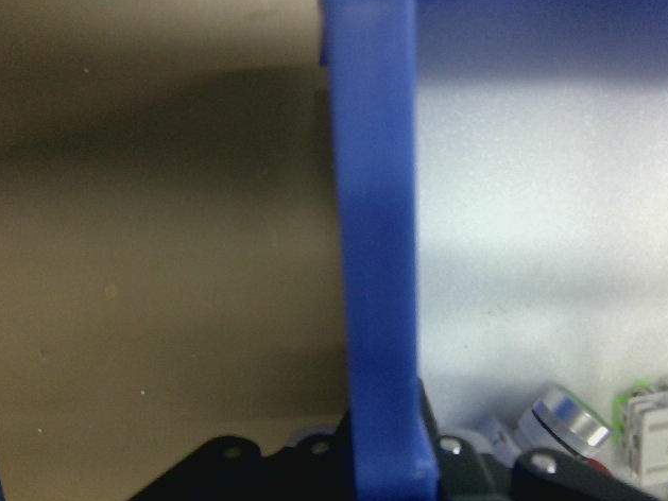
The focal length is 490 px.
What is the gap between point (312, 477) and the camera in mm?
101

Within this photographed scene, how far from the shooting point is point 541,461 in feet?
0.338

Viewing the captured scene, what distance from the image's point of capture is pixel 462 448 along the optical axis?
4.41 inches

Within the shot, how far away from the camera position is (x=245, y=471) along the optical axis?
0.340ft

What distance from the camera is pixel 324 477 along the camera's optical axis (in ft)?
0.333

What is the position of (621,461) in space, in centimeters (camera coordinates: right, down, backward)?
(13.9, 10.2, -23.5)

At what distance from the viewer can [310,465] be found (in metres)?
0.105

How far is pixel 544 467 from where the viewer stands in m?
0.102

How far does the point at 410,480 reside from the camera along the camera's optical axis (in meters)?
0.088

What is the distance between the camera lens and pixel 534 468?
10.2 cm

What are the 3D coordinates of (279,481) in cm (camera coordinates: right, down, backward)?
(-1.1, 4.7, -10.0)

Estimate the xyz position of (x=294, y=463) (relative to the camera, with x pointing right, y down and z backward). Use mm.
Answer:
(-8, 46, -106)
